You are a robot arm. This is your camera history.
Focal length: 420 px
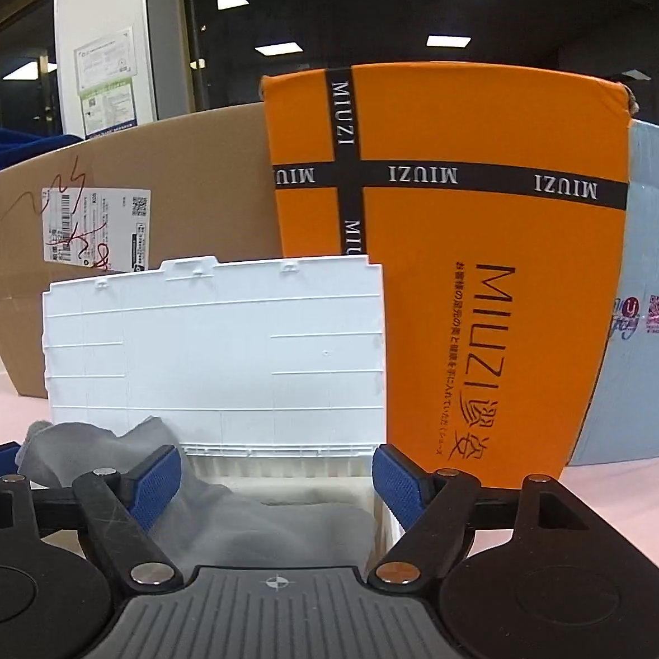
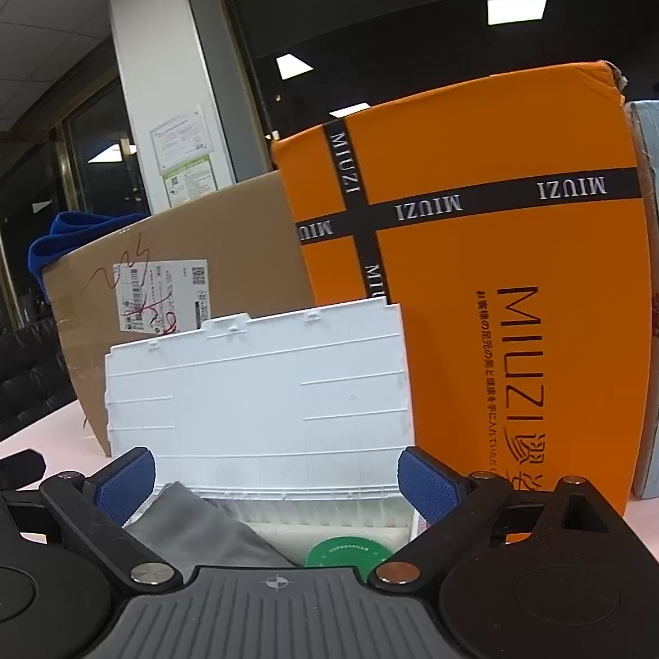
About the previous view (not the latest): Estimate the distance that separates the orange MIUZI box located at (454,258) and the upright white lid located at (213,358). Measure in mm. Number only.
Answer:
141
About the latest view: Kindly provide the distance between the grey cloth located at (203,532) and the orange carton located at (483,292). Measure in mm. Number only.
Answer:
203
